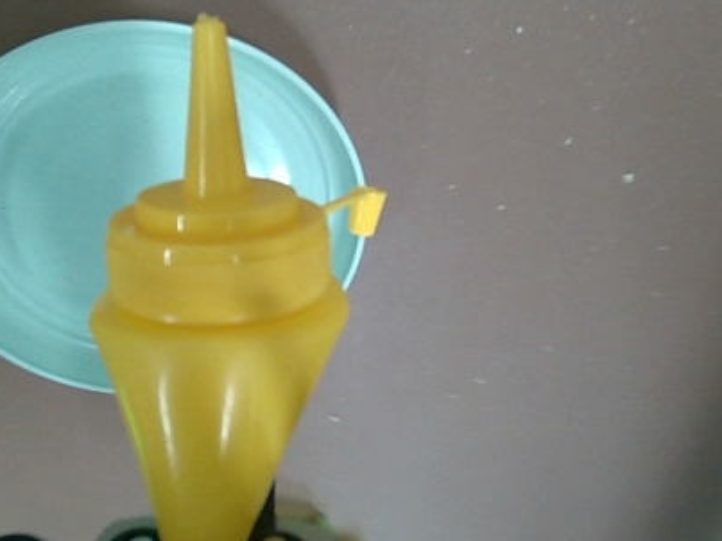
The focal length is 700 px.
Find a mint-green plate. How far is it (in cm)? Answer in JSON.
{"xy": [49, 142], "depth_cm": 29.7}
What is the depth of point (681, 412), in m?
0.499
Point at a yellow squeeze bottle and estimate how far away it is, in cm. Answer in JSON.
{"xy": [219, 316], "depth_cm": 10.3}
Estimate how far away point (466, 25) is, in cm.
30.3
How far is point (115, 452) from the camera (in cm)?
43.1
